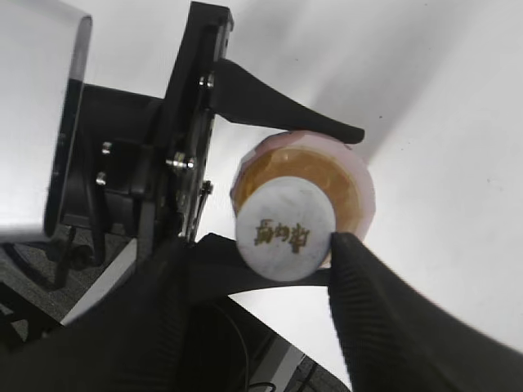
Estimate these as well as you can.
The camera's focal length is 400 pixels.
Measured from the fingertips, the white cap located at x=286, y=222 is 16 millimetres away.
